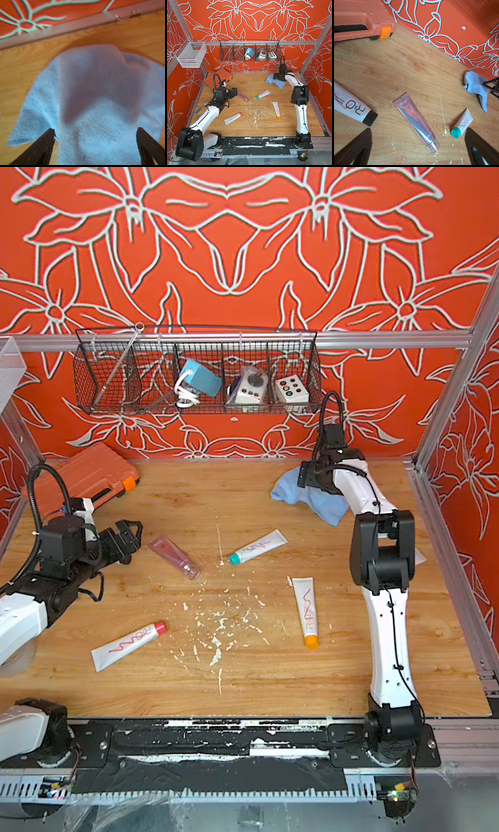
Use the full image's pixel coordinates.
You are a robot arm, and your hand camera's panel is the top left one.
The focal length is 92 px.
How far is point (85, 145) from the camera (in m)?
0.116
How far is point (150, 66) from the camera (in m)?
0.134
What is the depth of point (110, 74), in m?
0.122
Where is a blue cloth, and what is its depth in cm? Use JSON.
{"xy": [109, 86], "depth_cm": 12.1}
